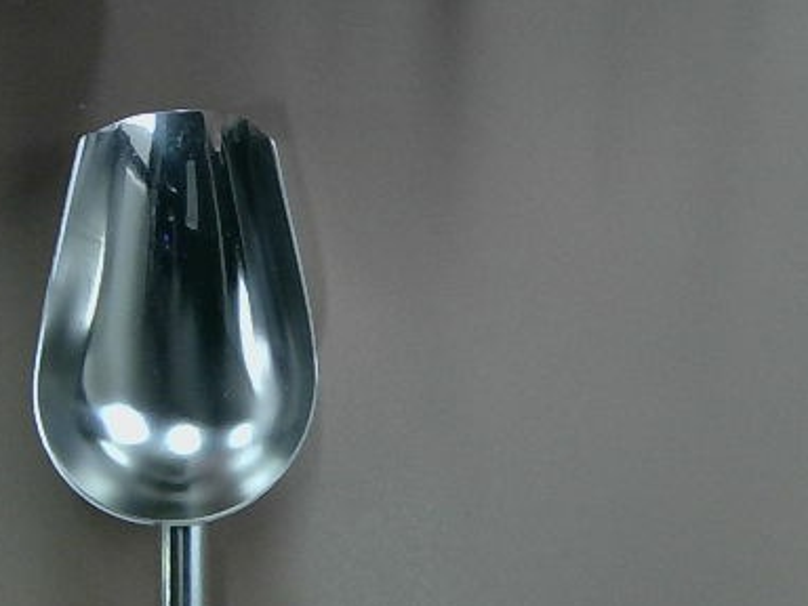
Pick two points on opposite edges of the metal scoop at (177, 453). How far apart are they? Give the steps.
True size ≈ 8.3 cm
Endpoints: (40, 431), (283, 471)
Size in pixels = √((283 - 40)² + (471 - 431)²) = 246 px
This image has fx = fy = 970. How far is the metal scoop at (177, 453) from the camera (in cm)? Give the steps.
Depth = focal length × true size / size in pixels = 970 × 8.3 / 246 = 32.7 cm
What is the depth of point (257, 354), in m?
0.343
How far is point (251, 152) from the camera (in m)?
0.353
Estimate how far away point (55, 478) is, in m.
0.375
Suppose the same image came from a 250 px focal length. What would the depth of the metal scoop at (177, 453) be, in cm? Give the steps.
Depth = focal length × true size / size in pixels = 250 × 8.3 / 246 = 8.4 cm
